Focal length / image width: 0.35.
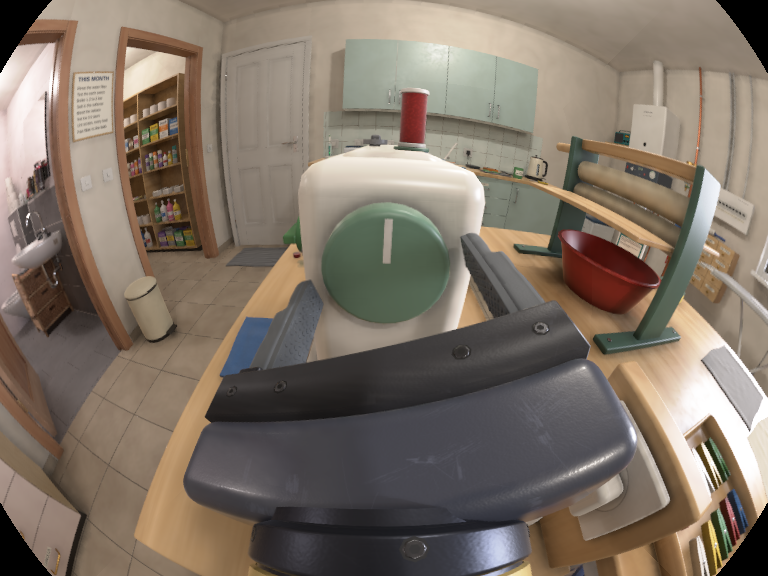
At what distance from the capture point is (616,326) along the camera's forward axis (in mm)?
331

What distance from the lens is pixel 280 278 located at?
52.9 centimetres

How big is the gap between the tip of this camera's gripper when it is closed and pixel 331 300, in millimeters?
52

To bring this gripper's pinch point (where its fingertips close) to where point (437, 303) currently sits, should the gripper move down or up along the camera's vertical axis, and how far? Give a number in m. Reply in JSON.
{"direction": "down", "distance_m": 0.021}

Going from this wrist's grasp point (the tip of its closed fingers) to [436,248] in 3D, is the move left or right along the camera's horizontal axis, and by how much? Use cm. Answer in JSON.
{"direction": "right", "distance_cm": 2.7}

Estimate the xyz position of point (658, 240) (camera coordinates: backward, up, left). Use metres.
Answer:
(-0.227, 0.068, -0.392)

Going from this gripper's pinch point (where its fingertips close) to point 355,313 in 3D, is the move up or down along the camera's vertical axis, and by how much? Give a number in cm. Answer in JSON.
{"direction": "down", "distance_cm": 2.6}

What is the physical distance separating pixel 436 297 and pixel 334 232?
7.1cm

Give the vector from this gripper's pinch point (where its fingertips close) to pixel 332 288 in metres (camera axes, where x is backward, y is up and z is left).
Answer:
(0.001, -0.010, 0.032)

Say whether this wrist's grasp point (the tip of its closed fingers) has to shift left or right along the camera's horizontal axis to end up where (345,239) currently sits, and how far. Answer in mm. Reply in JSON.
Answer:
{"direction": "left", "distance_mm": 22}

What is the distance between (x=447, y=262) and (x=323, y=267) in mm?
70

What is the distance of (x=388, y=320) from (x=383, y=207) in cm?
7.1

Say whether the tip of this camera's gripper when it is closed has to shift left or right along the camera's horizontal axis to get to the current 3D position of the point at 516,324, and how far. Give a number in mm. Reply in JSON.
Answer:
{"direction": "right", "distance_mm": 31}

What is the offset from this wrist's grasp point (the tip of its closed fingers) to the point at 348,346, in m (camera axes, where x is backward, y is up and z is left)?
(-0.053, -0.057, 0.031)

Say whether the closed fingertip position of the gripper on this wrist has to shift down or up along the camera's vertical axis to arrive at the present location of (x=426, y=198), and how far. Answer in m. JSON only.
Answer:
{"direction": "up", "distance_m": 0.043}

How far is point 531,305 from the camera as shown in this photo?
0.262 feet

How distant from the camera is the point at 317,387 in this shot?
64 millimetres

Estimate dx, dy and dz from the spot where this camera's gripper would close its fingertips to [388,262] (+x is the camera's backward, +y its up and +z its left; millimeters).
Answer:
(11, 4, -1)

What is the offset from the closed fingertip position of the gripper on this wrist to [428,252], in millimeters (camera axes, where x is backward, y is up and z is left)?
(13, 10, -22)

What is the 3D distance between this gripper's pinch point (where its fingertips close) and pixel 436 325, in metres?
0.068
